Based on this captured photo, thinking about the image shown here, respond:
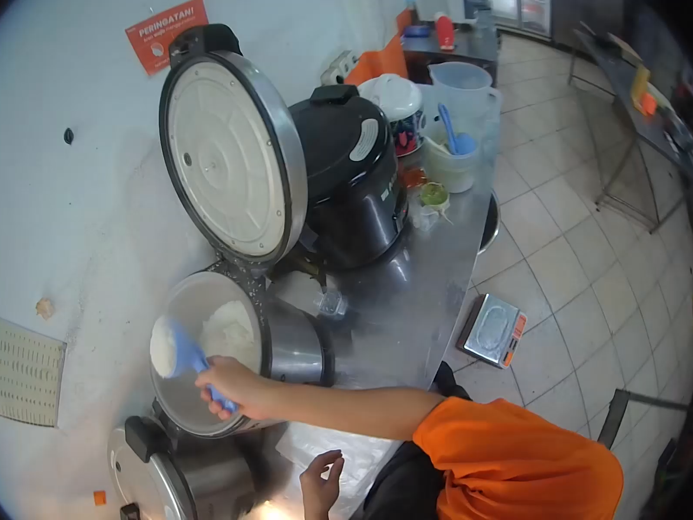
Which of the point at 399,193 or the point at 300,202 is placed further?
the point at 399,193

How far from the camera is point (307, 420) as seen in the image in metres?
0.278

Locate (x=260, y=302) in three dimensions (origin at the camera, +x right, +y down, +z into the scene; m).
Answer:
(-0.159, 0.080, 0.474)

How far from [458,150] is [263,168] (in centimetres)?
61.1

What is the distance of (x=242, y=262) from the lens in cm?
46.2

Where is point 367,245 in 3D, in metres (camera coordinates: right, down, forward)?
(0.060, -0.039, 0.745)

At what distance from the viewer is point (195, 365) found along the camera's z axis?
32.9cm

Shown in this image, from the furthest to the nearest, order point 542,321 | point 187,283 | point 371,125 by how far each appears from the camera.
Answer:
point 542,321
point 187,283
point 371,125

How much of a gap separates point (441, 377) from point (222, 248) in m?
1.276

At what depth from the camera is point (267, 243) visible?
39.9 centimetres

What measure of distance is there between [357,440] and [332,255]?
528 mm

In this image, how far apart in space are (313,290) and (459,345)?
2.708ft

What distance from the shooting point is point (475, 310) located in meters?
1.274

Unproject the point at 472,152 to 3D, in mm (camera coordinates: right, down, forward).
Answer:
(385, -323, 696)

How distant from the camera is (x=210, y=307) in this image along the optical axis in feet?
2.159

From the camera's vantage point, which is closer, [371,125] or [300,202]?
[300,202]

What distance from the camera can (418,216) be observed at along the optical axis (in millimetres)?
726

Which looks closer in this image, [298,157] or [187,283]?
[298,157]

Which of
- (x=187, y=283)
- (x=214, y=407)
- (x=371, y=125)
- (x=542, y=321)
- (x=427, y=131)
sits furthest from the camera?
(x=542, y=321)

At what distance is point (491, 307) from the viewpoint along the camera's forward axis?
4.101 ft

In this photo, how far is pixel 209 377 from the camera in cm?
27.1

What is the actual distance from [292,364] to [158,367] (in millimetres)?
266

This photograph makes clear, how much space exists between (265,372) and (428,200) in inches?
25.49
